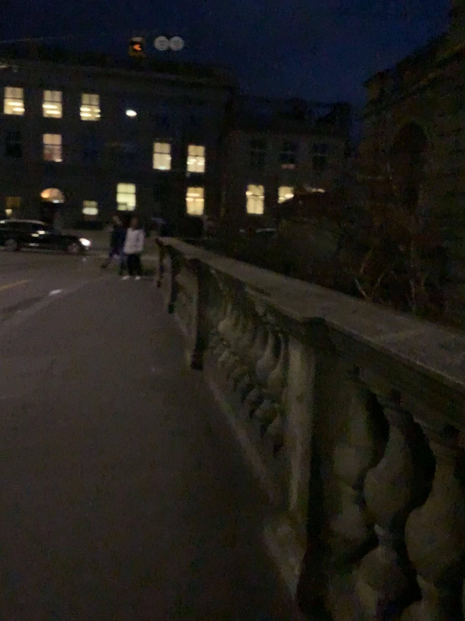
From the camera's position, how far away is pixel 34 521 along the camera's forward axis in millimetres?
2293

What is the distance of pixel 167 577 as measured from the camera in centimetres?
196

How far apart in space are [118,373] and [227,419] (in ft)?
4.93

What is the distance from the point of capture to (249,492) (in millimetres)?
2582

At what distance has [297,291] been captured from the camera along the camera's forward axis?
2.08 metres

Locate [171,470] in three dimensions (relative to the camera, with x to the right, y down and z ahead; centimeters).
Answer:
(-32, 90, 280)

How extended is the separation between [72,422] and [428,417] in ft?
8.93

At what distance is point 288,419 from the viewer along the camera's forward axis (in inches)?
75.8

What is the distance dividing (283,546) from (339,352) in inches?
34.5

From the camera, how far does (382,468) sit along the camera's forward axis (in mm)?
1542

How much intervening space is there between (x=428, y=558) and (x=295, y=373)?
0.73 metres

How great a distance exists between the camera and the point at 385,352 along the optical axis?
1260 mm

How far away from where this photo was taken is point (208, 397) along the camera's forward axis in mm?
4031

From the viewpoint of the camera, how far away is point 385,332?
1.38 metres

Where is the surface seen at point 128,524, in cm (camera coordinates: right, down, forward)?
(-45, 97, 229)

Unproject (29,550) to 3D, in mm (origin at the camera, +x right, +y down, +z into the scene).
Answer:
(-817, 995, 2096)

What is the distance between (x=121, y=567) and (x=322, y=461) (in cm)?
89

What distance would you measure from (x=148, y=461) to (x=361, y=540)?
1469mm
